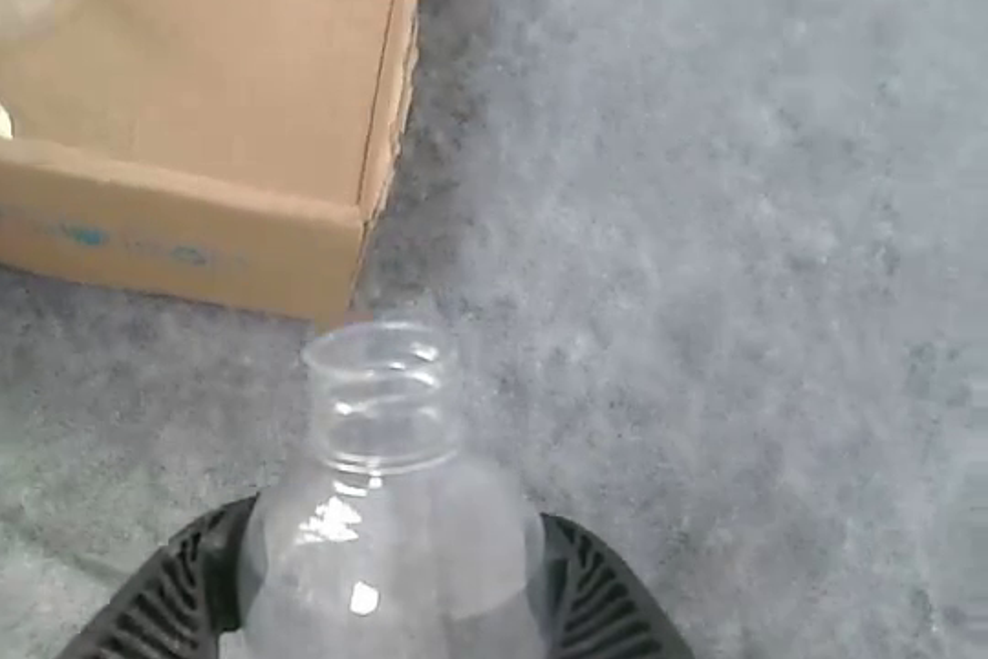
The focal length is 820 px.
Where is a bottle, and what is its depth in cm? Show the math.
Location: (392, 559)
Endpoints: (240, 580), (544, 580)
Apparent span = 544 - 240 = 304 px
Real span ≈ 4.5 cm
Distance from the camera = focal length * real span / apparent span = 820 * 4.5 / 304 = 12.1 cm
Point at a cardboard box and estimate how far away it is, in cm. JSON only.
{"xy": [209, 110], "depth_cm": 24.6}
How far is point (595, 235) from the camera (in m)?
0.258
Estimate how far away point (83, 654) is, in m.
0.094
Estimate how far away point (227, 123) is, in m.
0.246
